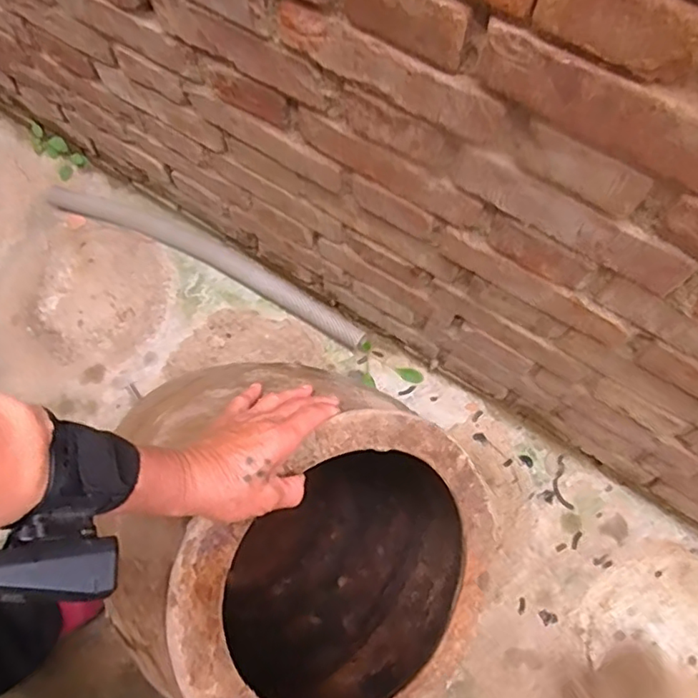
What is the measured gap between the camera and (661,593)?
0.858 m

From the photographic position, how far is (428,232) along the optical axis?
67.0 centimetres

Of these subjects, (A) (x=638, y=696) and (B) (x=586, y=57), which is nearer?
(B) (x=586, y=57)

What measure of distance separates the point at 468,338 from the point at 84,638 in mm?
756

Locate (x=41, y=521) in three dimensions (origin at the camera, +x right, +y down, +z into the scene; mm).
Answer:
(-165, 93, 307)

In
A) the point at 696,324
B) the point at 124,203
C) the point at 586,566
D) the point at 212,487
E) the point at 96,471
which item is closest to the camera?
the point at 96,471

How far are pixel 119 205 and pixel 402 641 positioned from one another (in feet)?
3.021

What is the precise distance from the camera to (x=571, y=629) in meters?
0.852

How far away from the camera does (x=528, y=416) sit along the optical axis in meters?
0.917

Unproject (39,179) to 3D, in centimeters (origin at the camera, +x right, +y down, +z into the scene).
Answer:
(-61.4, -33.6, 113.6)

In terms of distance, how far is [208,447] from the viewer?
0.385 meters

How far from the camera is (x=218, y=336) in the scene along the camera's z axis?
1042mm

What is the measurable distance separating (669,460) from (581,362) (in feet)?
0.648

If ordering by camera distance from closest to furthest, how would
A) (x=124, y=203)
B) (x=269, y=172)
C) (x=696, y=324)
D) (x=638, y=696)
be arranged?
(x=638, y=696) < (x=696, y=324) < (x=269, y=172) < (x=124, y=203)

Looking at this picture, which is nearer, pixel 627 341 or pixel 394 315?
pixel 627 341

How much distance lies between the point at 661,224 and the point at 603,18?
0.176 meters

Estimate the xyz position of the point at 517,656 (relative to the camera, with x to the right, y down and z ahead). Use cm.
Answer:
(25.0, 45.7, 85.1)

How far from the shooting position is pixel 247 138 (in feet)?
2.374

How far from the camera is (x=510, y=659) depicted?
2.788 ft

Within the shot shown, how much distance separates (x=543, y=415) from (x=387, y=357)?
273 mm

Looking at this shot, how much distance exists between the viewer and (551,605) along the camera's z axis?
2.844ft

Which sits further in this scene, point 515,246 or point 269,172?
point 269,172

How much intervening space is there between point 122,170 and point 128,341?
0.329 metres
